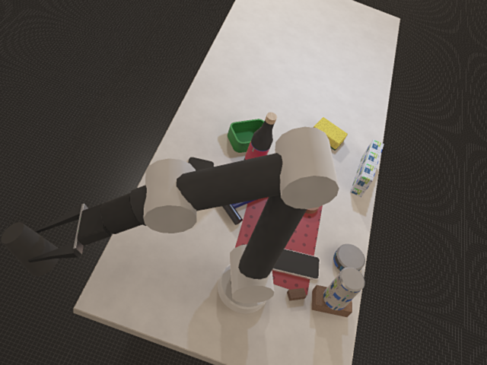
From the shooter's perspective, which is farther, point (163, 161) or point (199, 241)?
point (199, 241)

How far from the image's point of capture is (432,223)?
2.585 meters

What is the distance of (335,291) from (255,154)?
463 mm

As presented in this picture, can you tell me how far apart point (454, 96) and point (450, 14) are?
0.924m

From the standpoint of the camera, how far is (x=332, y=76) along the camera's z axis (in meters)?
1.997

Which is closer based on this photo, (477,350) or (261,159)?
(261,159)

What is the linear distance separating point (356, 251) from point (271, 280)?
339 mm

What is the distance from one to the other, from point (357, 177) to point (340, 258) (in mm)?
311

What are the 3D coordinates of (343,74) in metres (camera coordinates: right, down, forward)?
(0.381, -0.410, 2.018)

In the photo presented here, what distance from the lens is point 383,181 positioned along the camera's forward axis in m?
2.676

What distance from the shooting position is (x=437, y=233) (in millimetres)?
2557

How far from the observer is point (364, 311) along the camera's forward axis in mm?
2207

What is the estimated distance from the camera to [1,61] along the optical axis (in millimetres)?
2545

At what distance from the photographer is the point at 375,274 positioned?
7.639ft

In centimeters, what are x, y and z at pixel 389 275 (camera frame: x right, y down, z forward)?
(64.5, 41.2, 234.3)

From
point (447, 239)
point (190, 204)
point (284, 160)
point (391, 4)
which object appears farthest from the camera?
point (391, 4)

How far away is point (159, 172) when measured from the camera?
103.9cm
